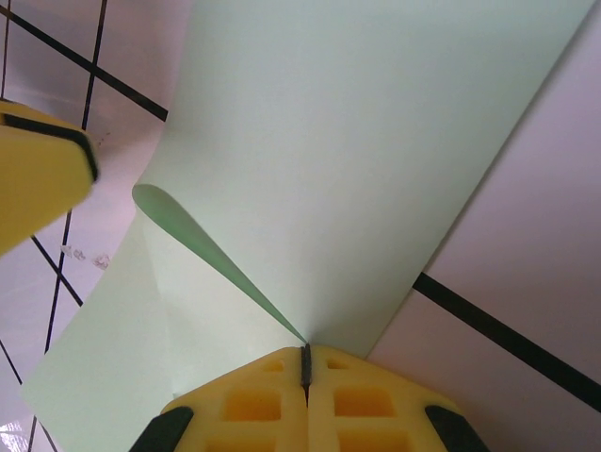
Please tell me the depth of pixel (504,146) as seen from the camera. approximately 6.6 centimetres
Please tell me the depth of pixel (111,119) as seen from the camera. approximately 14.3 centimetres
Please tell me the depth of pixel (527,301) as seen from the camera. approximately 6.5 centimetres
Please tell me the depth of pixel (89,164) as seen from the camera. approximately 9.8 centimetres
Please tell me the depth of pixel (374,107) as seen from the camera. approximately 8.0 centimetres
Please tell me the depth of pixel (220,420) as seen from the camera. approximately 6.1 centimetres
